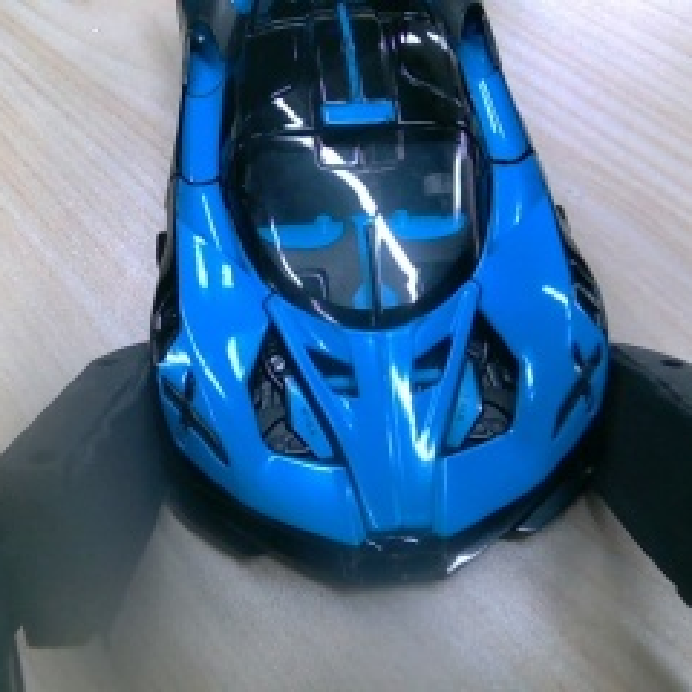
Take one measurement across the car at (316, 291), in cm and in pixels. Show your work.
Real size ~ 6.0 cm
Edges: (157, 291), (598, 291)
Size in the image = 598 - 157 = 441 px
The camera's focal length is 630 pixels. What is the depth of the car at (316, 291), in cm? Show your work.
Distance from the camera = focal length * real size / size in the image = 630 * 6.0 / 441 = 8.6 cm
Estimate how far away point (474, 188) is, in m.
0.10
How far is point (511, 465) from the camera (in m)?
0.09
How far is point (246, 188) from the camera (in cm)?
10.3
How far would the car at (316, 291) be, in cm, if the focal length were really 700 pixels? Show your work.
Distance from the camera = focal length * real size / size in the image = 700 * 6.0 / 441 = 9.5 cm
